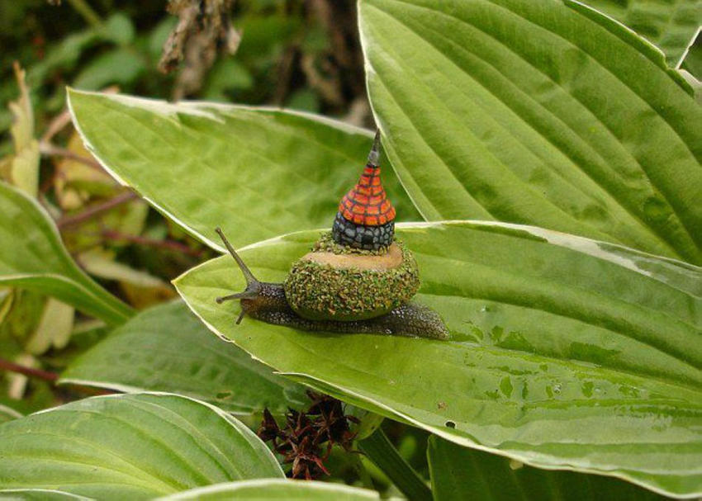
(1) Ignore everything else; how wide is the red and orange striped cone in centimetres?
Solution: 1.2 centimeters
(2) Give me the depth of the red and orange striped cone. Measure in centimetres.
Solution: 21.9 centimeters
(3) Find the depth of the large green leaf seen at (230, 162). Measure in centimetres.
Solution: 26.1 centimeters
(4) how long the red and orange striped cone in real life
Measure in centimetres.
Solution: 2.6 centimeters
